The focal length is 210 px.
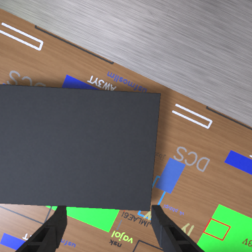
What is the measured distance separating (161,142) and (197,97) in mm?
66

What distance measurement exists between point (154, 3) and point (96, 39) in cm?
7.2

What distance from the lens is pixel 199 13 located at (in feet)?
0.806

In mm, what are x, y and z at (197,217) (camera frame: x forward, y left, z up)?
(257, -90, -115)

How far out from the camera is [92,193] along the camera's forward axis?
0.223 metres

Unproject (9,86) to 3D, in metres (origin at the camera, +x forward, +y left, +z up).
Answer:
(0.211, 0.120, 0.040)

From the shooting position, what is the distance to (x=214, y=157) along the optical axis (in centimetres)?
25.4

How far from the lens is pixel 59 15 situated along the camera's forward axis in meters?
0.234

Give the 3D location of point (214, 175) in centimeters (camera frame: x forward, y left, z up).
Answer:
(25.6, -10.7, -6.1)

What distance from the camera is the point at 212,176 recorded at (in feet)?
0.838

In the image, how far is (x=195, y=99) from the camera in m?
0.250

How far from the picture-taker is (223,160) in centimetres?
25.6

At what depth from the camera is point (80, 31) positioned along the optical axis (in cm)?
23.6

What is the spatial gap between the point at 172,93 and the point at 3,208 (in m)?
0.246

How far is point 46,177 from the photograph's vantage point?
21.8 centimetres
